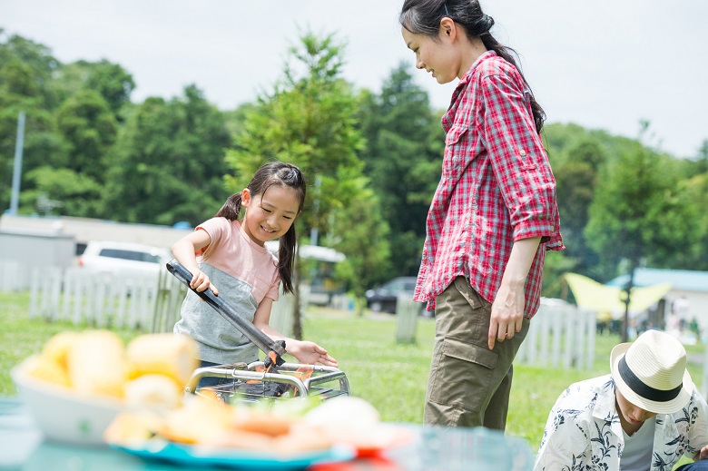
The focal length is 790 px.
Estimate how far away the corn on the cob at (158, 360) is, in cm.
115.6
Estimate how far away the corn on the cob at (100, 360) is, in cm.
114.0
